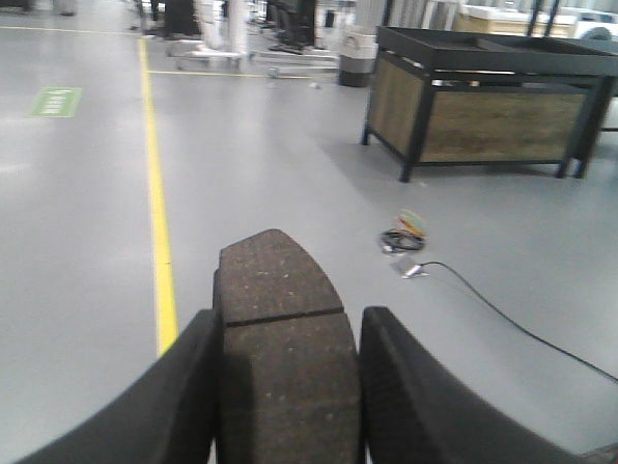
How far is pixel (331, 241) from me, looking through this camera? Use metres. Format: JSON
=> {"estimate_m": 2.25}
i need the depth for pixel (134, 448)
Use metres. Format: JSON
=> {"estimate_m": 0.07}
I'd like the distance from the camera to pixel (1, 315). Use metres. Format: JSON
=> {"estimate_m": 1.60}
How far is pixel (105, 195) away from pixel (393, 443)? Use metres. Format: JSON
=> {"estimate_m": 2.51}
Depth reading at pixel (93, 311)? Use metres. Format: JSON
=> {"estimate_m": 1.66}
Which object lies further away from the lens, pixel (363, 171) or pixel (393, 443)? Format: JSON
=> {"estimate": "pixel (363, 171)"}
